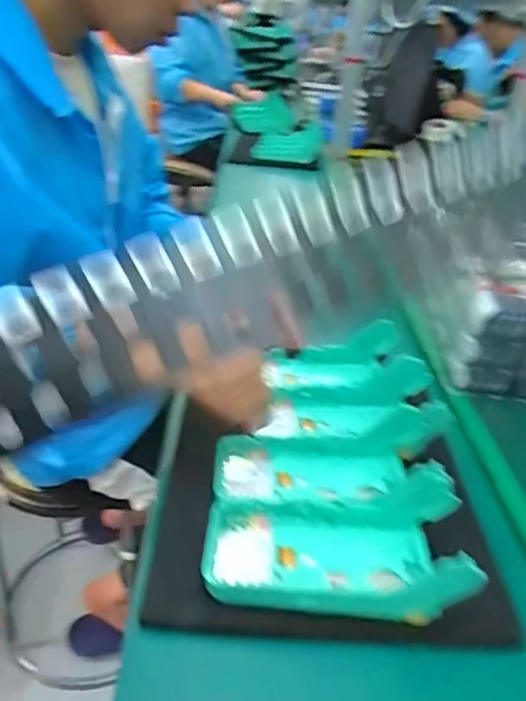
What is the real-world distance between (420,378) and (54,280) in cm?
46.7

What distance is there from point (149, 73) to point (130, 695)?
2287 mm

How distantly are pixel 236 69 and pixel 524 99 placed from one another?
42.38 inches

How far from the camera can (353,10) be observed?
143.2 centimetres

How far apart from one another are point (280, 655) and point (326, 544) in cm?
21.9

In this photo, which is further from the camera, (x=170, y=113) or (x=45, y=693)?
(x=170, y=113)

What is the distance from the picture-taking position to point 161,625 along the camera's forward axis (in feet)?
1.18

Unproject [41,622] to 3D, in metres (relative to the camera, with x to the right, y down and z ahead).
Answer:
(-0.445, 0.545, 1.128)

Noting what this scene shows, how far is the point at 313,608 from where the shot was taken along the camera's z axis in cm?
36.1

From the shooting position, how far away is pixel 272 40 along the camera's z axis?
2.21 m

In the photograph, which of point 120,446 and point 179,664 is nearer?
point 179,664

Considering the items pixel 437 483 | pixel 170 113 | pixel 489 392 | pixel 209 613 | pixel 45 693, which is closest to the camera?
pixel 209 613

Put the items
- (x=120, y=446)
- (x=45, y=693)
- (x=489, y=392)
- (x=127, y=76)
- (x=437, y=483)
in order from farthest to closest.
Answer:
(x=127, y=76) → (x=45, y=693) → (x=120, y=446) → (x=489, y=392) → (x=437, y=483)

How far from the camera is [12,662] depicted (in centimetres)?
109.5

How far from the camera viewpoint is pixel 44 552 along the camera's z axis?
4.090 feet

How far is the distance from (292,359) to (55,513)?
0.48 m

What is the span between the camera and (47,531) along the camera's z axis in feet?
4.14

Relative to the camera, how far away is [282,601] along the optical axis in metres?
0.36

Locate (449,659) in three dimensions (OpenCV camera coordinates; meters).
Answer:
(0.182, 0.303, 0.550)

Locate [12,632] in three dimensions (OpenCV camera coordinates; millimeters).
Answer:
(-497, 560, 1115)

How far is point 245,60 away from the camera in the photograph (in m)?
2.21

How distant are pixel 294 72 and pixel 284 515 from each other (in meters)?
2.44

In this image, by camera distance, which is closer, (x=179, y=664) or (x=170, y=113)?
(x=179, y=664)
